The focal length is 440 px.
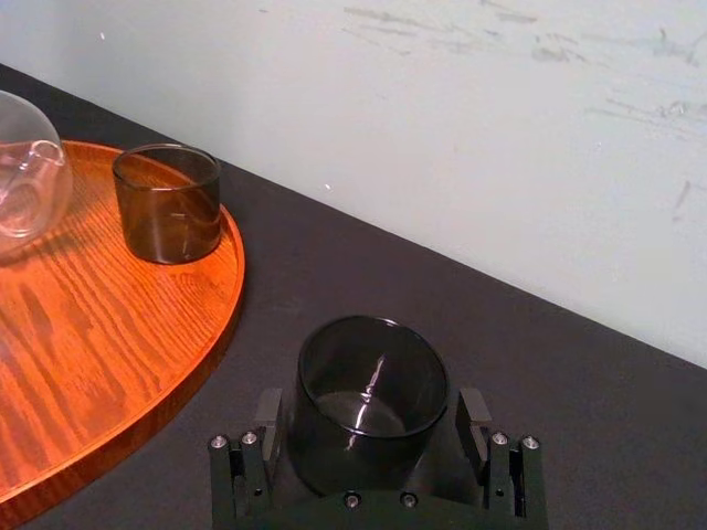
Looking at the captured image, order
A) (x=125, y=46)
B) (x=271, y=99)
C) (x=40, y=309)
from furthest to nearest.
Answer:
(x=125, y=46) → (x=271, y=99) → (x=40, y=309)

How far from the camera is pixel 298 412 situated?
7.27 inches

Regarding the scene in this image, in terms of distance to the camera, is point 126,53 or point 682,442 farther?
point 126,53

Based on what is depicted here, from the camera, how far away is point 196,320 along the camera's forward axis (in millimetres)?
260

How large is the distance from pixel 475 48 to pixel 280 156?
0.201 m

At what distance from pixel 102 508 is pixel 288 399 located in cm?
9.3

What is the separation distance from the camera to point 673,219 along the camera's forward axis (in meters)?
0.287

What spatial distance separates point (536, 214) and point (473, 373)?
0.137m

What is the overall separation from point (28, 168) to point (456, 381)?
0.281 m

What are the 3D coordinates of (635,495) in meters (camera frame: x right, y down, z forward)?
(0.145, 0.115, 0.222)

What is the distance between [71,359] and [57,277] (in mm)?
71

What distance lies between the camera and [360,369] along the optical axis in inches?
9.07

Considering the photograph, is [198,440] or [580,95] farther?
[580,95]

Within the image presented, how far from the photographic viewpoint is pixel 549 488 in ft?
0.714

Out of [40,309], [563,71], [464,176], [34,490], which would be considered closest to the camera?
[34,490]

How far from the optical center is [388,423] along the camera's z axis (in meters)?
0.230

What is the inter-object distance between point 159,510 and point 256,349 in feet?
0.318

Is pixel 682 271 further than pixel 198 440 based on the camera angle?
Yes

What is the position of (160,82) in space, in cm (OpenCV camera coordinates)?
(-20.2, -19.8, 44.8)

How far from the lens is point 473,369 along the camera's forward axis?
274mm

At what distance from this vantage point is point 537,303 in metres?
0.343

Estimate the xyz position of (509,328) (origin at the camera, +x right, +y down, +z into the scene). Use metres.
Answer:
(0.111, 0.041, 0.313)

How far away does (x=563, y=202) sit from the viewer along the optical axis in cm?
31.5
